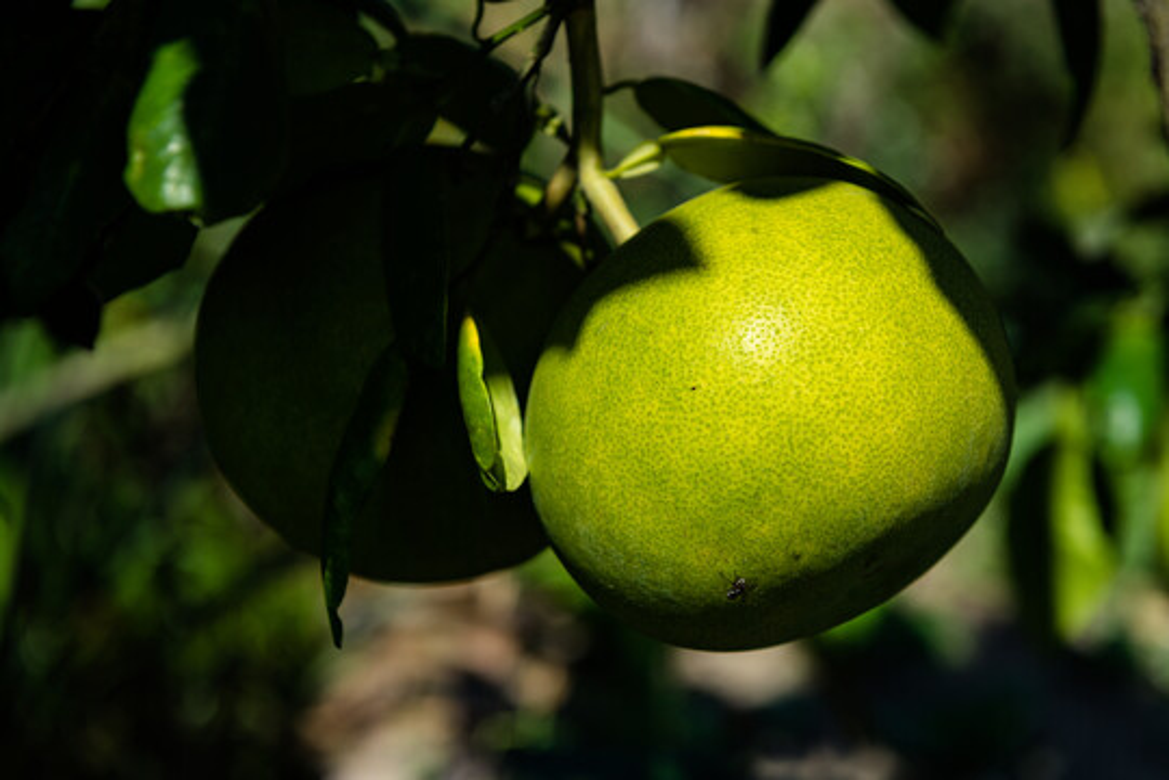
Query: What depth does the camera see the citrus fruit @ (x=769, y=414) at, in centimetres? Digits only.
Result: 51
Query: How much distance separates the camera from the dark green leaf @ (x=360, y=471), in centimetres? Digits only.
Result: 52
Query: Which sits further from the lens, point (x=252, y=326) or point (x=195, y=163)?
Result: point (x=252, y=326)
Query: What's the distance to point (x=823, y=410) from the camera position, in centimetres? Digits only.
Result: 51
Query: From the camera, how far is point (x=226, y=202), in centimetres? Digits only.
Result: 46
